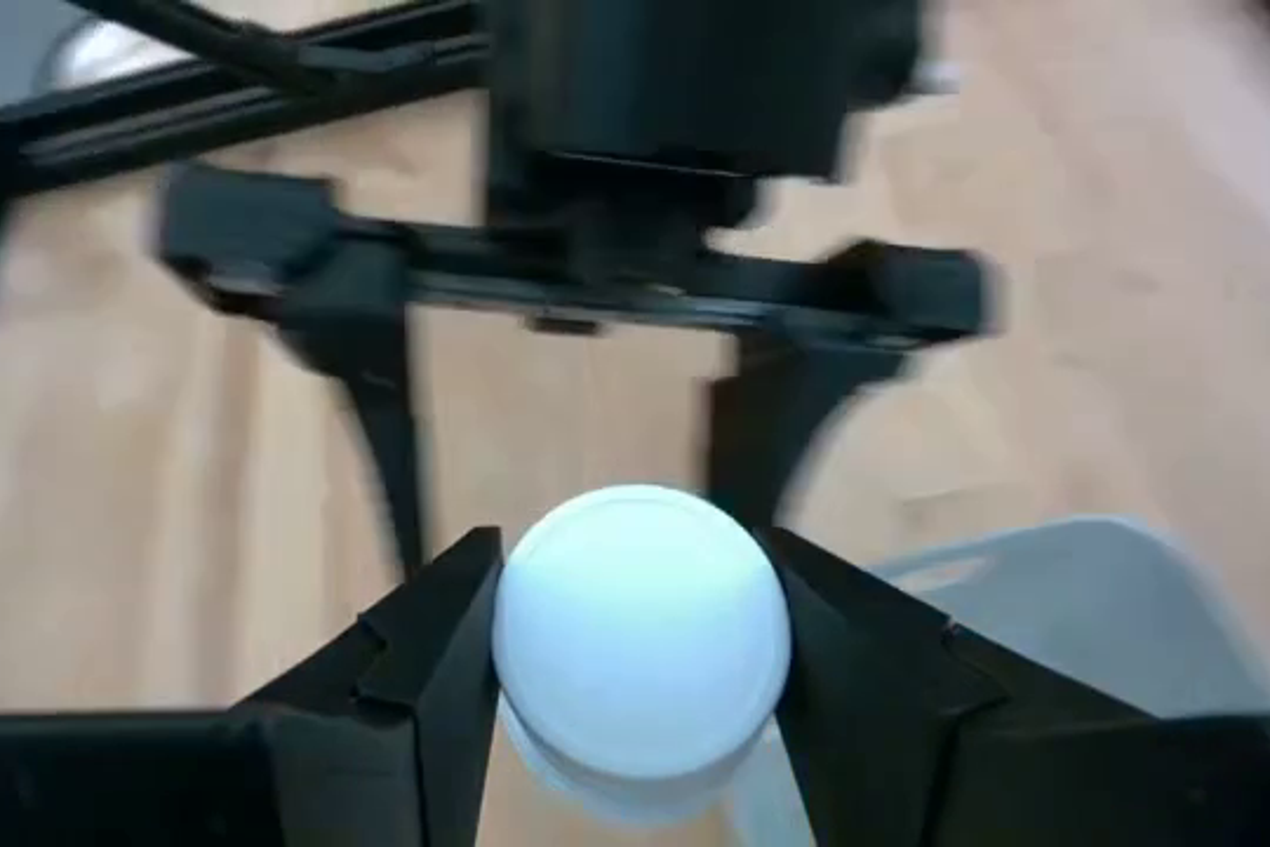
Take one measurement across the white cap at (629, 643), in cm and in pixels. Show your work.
Real size ~ 3.2 cm
Edges: (506, 566), (761, 726)
Size in the image = sqrt((761 - 506)**2 + (726 - 566)**2) = 301 px
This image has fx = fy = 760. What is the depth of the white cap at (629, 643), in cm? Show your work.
Distance from the camera = focal length * real size / size in the image = 760 * 3.2 / 301 = 8.1 cm
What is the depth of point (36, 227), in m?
0.472
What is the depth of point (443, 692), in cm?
6.7
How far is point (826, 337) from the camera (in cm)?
16.0
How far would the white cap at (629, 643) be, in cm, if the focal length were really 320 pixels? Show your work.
Distance from the camera = focal length * real size / size in the image = 320 * 3.2 / 301 = 3.4 cm
